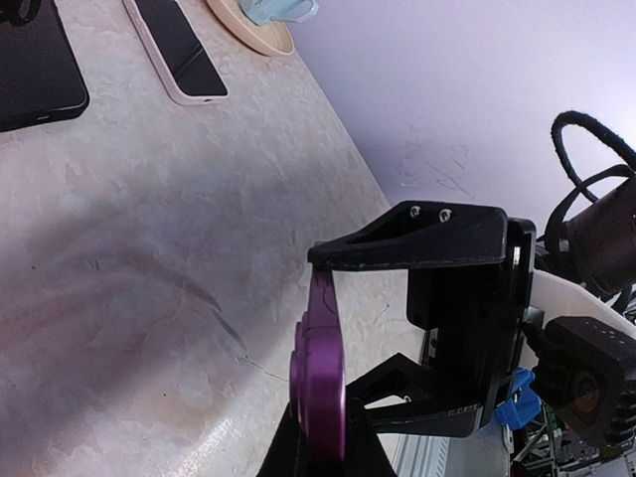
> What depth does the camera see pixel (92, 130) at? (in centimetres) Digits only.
18.8
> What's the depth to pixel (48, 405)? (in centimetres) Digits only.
11.0
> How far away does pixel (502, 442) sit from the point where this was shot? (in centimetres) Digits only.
70.4
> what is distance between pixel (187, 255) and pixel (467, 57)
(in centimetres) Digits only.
63.1
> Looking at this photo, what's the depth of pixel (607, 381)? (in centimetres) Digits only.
7.8
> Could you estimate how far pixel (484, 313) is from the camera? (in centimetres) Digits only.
15.5
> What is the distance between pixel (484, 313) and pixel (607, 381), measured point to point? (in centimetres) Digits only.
7.8
